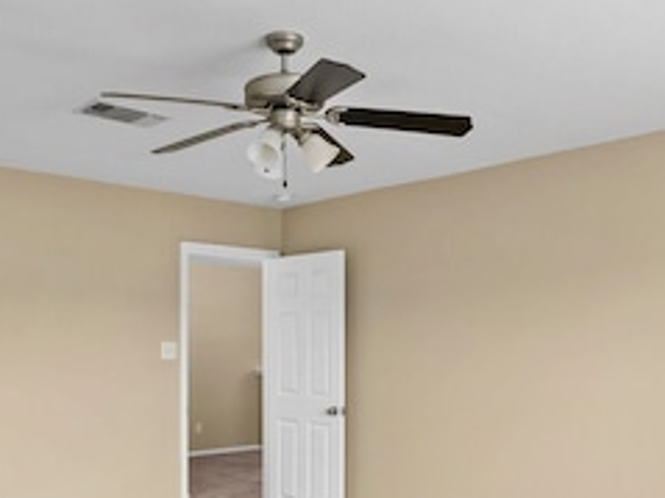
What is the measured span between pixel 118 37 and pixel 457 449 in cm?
322

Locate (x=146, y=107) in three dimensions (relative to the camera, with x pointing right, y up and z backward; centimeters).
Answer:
(-85, 63, -385)

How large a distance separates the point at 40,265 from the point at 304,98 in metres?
2.95

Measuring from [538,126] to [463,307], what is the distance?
1325mm

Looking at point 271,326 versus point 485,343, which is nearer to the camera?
point 485,343

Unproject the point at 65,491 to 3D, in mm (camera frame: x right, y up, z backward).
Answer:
(-1677, -1520, -5024)

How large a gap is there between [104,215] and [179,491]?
6.37 feet

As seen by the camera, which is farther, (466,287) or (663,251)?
(466,287)

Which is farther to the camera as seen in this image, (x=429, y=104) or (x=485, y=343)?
(x=485, y=343)

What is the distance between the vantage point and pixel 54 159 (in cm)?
483

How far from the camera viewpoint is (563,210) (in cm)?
468

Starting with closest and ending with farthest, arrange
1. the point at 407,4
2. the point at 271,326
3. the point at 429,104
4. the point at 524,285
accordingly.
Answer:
1. the point at 407,4
2. the point at 429,104
3. the point at 524,285
4. the point at 271,326

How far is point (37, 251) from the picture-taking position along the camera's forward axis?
5.08 metres

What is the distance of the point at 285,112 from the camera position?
113 inches

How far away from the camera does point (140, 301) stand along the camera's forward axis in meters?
5.54

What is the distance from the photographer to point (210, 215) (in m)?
6.00

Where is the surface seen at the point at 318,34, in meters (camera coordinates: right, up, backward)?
(-0.06, 0.72, -2.99)

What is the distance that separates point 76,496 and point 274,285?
2110mm

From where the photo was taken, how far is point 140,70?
3.32 metres

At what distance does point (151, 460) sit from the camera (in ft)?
18.0

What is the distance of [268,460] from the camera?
6.17 metres

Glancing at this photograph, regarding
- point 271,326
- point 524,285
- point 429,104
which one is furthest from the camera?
point 271,326

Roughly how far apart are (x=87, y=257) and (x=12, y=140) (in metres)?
1.11
